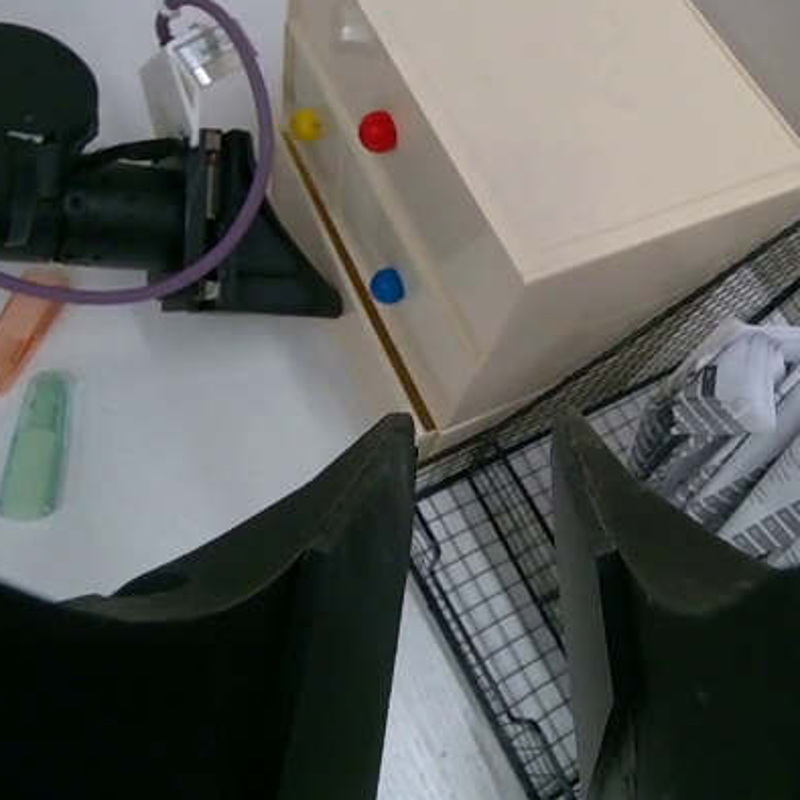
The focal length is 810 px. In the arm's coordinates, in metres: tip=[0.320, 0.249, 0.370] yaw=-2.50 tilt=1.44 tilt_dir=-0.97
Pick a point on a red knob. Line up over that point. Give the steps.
Red knob: at (378, 135)
Where the gripper would land: (389, 576)
Error right in the picture ≈ -0.015 m
Error up in the picture ≈ 0.200 m
Picture right, in the arm's axes = (cos(yaw), sin(yaw)) = (cos(-2.50), sin(-2.50)) = (-0.801, -0.598)
Picture up, in the arm's axes = (-sin(yaw), cos(yaw)) = (0.598, -0.801)
Move = error right × picture right + error up × picture up = -0.015 × (-0.801, -0.598) + 0.200 × (0.598, -0.801) = (0.132, -0.151) m
New position = tip + move = (0.320, 0.249) + (0.132, -0.151) = (0.452, 0.098) m
Length of the move = √(0.132² + (-0.151)²) = 0.201 m
Lined up before moving (within 0.02 m)? 0.201 ≥ 0.02, so no
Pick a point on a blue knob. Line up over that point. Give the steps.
Blue knob: at (388, 287)
Where the gripper would land: (389, 576)
Error right in the picture ≈ 0.004 m
Error up in the picture ≈ 0.174 m
Picture right, in the arm's axes = (cos(yaw), sin(yaw)) = (cos(-2.50), sin(-2.50)) = (-0.801, -0.598)
Picture up, in the arm's axes = (-sin(yaw), cos(yaw)) = (0.598, -0.801)
Move = error right × picture right + error up × picture up = 0.004 × (-0.801, -0.598) + 0.174 × (0.598, -0.801) = (0.101, -0.142) m
New position = tip + move = (0.320, 0.249) + (0.101, -0.142) = (0.421, 0.107) m
Length of the move = √(0.101² + (-0.142)²) = 0.174 m
Lined up before moving (within 0.02 m)? 0.174 ≥ 0.02, so no
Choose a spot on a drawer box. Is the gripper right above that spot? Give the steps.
Drawer box: at (585, 157)
Where the gripper would land: (389, 576)
Error right in the picture ≈ 0.068 m
Error up in the picture ≈ 0.174 m
Picture right, in the arm's axes = (cos(yaw), sin(yaw)) = (cos(-2.50), sin(-2.50)) = (-0.801, -0.598)
Picture up, in the arm's axes = (-sin(yaw), cos(yaw)) = (0.598, -0.801)
Move = error right × picture right + error up × picture up = 0.068 × (-0.801, -0.598) + 0.174 × (0.598, -0.801) = (0.050, -0.180) m
New position = tip + move = (0.320, 0.249) + (0.050, -0.180) = (0.370, 0.069) m
Length of the move = √(0.050² + (-0.180)²) = 0.187 m
Lined up (within 0.02 m)? 0.187 ≥ 0.02, so no
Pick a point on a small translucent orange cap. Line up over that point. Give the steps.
Small translucent orange cap: at (27, 317)
Where the gripper would land: (389, 576)
Error right in the picture ≈ -0.193 m
Error up in the picture ≈ 0.191 m
Picture right, in the arm's axes = (cos(yaw), sin(yaw)) = (cos(-2.50), sin(-2.50)) = (-0.801, -0.598)
Picture up, in the arm's axes = (-sin(yaw), cos(yaw)) = (0.598, -0.801)
Move = error right × picture right + error up × picture up = -0.193 × (-0.801, -0.598) + 0.191 × (0.598, -0.801) = (0.269, -0.038) m
New position = tip + move = (0.320, 0.249) + (0.269, -0.038) = (0.589, 0.211) m
Length of the move = √(0.269² + (-0.038)²) = 0.272 m
Lined up before moving (within 0.02 m)? 0.272 ≥ 0.02, so no
